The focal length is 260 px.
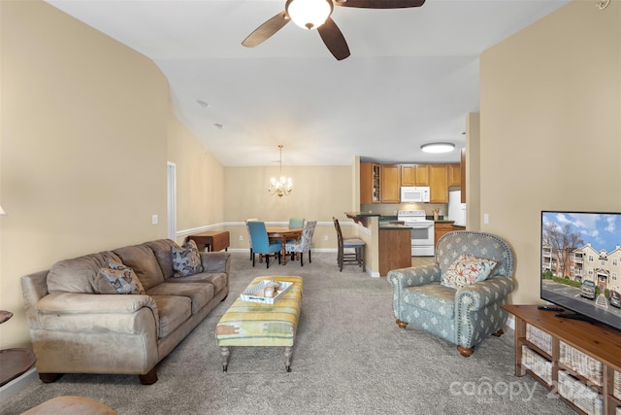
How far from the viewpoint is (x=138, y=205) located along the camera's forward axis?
3141 mm

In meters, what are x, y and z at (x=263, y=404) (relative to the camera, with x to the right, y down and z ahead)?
(-0.30, 1.27, 1.65)

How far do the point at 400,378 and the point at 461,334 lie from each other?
659 mm

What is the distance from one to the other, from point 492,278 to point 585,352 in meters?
1.02

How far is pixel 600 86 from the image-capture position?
1.88m

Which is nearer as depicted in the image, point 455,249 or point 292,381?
point 292,381

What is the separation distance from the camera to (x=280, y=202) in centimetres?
710

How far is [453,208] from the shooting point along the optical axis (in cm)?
626

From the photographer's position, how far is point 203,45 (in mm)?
2834

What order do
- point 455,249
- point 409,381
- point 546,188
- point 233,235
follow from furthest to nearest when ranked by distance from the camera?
1. point 233,235
2. point 455,249
3. point 546,188
4. point 409,381

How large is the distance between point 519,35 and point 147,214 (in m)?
4.51

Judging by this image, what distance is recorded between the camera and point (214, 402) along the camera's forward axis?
167 cm

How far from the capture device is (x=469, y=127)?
3861mm

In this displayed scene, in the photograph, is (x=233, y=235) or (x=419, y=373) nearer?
(x=419, y=373)

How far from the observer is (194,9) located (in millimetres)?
2285

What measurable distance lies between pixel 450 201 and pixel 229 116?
5.50 meters

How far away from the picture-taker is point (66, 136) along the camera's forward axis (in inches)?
91.0

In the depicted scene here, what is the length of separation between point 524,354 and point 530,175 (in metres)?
1.56

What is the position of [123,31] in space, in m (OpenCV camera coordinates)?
(-1.91, -1.79, 2.62)

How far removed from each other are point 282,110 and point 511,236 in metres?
3.52

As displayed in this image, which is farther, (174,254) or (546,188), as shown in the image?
(174,254)

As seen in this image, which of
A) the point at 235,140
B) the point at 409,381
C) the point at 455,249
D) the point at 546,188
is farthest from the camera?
the point at 235,140

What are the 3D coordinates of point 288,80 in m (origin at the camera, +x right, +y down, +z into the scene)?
(-0.30, -1.73, 3.51)
